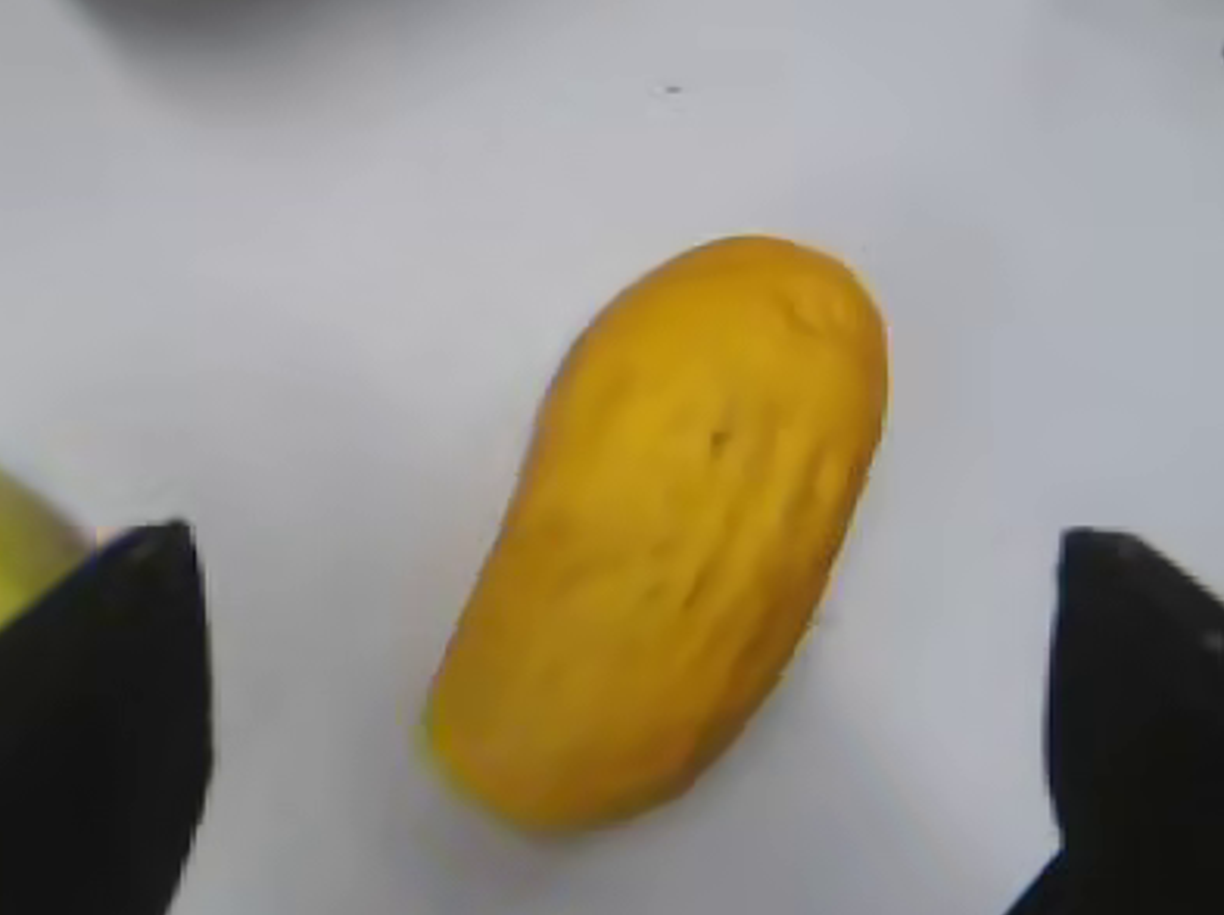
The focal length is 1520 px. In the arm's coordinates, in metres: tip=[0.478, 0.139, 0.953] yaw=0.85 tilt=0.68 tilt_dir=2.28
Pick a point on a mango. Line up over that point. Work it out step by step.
Mango: at (664, 521)
Where the gripper would land: (522, 690)
Error right in the picture ~ 0.022 m
Error up in the picture ~ 0.027 m
Picture right, in the arm's axes = (cos(yaw), sin(yaw)) = (cos(0.85), sin(0.85)) = (0.660, 0.751)
Picture up, in the arm's axes = (-sin(yaw), cos(yaw)) = (-0.751, 0.660)
Move = error right * picture right + error up * picture up = 0.022 * (0.660, 0.751) + 0.027 * (-0.751, 0.660) = (-0.006, 0.034) m
New position = tip + move = (0.478, 0.139) + (-0.006, 0.034) = (0.472, 0.173) m
Distance to move = sqrt((-0.006)**2 + 0.034**2) = 0.035 m
Lined up already (within 0.02 m)? 0.035 >= 0.02, so no
